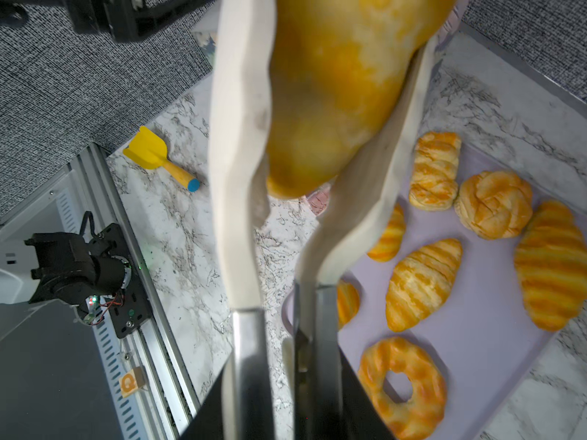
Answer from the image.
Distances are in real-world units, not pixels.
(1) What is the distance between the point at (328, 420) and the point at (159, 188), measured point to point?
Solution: approx 52.7 centimetres
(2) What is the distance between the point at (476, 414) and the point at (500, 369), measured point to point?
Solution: approx 5.9 centimetres
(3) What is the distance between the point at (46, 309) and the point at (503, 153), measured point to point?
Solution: approx 85.7 centimetres
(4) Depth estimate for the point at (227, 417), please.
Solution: Estimated at 6.0 centimetres.
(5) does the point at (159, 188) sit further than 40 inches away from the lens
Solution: No.
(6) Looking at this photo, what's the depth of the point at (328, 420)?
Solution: The camera is 6.4 centimetres from the point at (328, 420).
